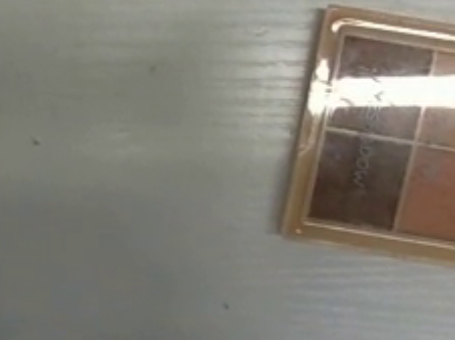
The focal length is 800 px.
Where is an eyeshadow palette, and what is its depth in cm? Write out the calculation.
Location: (419, 123)
Opposite edges: (403, 253), (443, 26)
Size in pixels = sqrt((443 - 403)^2 + (253 - 26)^2) = 230 px
True size ≈ 6.6 cm
Distance = focal length * true size / size in pixels = 800 * 6.6 / 230 = 23.0 cm
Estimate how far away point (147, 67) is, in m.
0.234
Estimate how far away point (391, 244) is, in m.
0.236
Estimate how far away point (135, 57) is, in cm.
23.3
